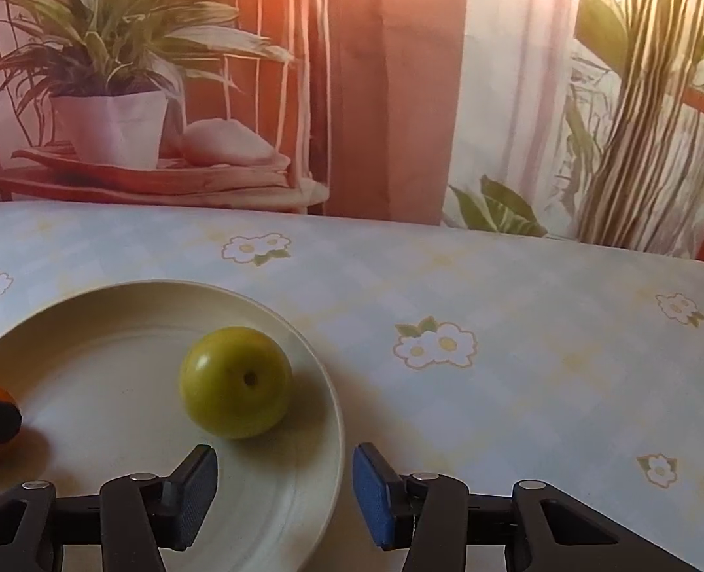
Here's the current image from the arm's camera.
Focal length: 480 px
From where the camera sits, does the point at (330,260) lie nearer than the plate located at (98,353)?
no
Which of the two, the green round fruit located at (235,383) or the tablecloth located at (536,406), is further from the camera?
the tablecloth
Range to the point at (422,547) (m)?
0.069 metres
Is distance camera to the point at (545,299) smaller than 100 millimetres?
no
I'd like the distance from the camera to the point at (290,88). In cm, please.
39.5 centimetres
